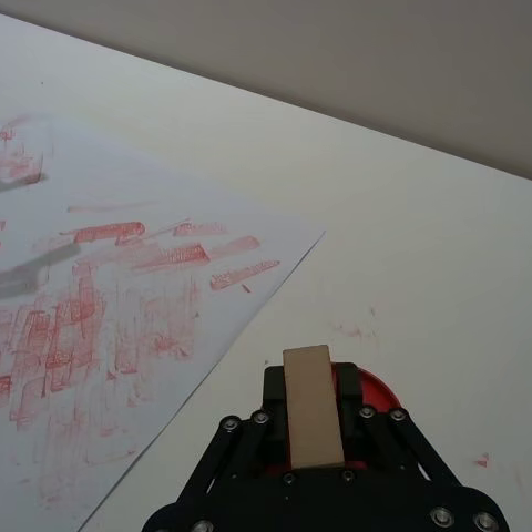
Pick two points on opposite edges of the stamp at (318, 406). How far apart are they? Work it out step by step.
True span: about 1.7 cm
Edge pixels: (287, 410), (336, 404)
Span in the image = sqrt((336 - 287)^2 + (410 - 404)^2) = 49 px
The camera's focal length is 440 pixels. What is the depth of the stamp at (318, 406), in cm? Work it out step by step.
Distance = focal length * true span / span in the image = 440 * 1.7 / 49 = 15.3 cm
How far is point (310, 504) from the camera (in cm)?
10.1
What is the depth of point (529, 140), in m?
0.31
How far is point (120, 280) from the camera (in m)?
0.25
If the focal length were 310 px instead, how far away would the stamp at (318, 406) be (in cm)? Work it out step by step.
Distance = focal length * true span / span in the image = 310 * 1.7 / 49 = 10.8 cm
